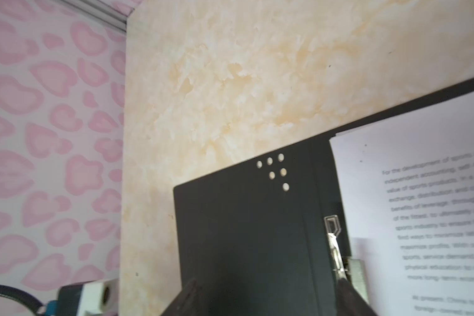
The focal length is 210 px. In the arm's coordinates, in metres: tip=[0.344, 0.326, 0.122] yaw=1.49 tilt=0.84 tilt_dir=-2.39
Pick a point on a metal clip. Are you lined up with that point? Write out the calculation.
Metal clip: at (334, 252)
Going straight down, the gripper lands at: (343, 241)
Gap right in the image ≈ -0.007 m
Gap up in the image ≈ -0.010 m
Image right, in the arm's axes = (cos(yaw), sin(yaw)) = (cos(1.49), sin(1.49)) = (0.081, 0.997)
Image up, in the arm's axes = (-sin(yaw), cos(yaw)) = (-0.997, 0.081)
Move = gap right × image right + gap up × image up = -0.007 × (0.081, 0.997) + (-0.010) × (-0.997, 0.081) = (0.009, -0.008) m
New position = tip + move = (0.344, 0.326) + (0.009, -0.008) = (0.353, 0.318) m
Length of the move = √(0.009² + (-0.008)²) = 0.012 m
Lined up (within 0.02 m)? 0.012 < 0.02, so yes
